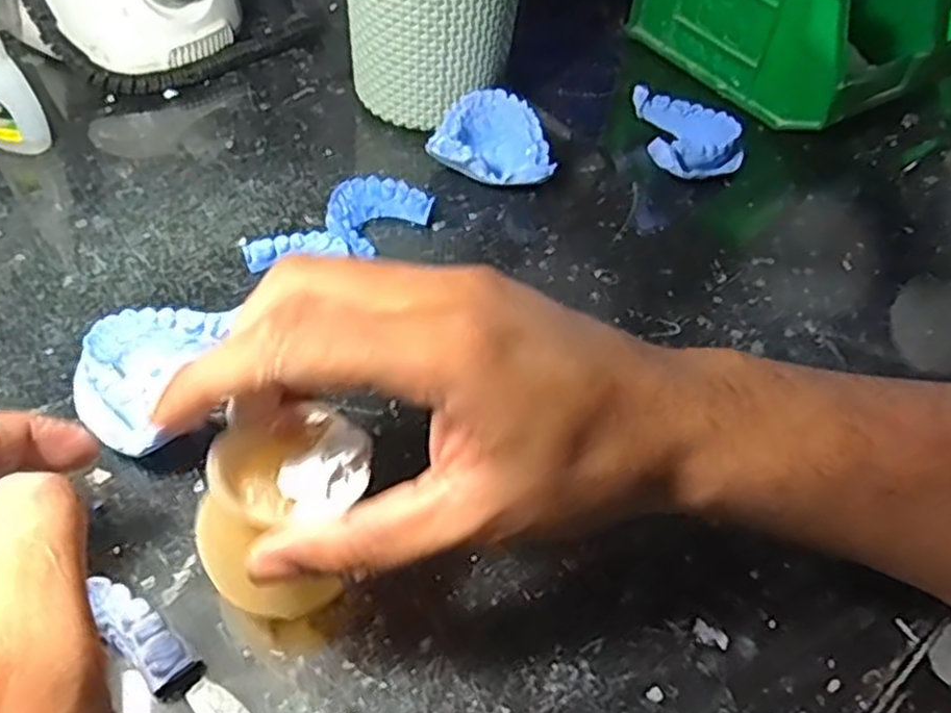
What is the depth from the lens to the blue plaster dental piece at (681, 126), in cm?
45.6
